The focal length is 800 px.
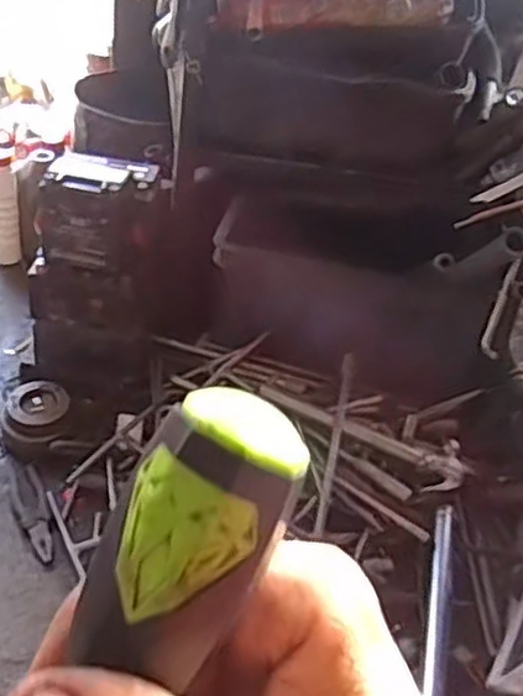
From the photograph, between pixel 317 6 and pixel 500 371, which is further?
pixel 500 371

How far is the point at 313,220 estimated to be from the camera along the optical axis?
114.8 centimetres

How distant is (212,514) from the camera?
6.28 inches

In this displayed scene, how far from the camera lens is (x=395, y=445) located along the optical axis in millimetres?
1116

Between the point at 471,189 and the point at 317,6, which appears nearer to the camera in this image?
the point at 317,6

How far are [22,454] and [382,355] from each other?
534mm

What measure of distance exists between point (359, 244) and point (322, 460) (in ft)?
1.021

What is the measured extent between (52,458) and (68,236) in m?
0.303

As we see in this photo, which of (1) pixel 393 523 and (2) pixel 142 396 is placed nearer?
(1) pixel 393 523

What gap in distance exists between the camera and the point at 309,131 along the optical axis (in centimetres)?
107.9

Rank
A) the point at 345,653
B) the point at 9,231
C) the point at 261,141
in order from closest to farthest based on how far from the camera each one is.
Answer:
the point at 345,653 → the point at 261,141 → the point at 9,231

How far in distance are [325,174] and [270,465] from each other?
3.257 ft

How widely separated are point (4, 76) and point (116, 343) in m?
1.317

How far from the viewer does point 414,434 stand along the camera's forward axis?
1.188 m

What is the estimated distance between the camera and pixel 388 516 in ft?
3.453

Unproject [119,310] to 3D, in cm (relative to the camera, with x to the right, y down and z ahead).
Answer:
(-19.7, -5.2, 109.2)

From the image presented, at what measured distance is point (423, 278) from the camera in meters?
1.145

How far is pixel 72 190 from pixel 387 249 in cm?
45.3

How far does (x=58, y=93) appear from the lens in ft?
6.934

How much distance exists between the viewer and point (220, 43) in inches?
40.05

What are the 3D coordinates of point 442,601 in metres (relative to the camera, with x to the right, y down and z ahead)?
(0.208, 0.293, 0.992)

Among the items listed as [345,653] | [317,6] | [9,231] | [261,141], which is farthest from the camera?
[9,231]

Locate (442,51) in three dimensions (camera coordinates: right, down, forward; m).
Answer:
(0.228, -0.376, 0.996)
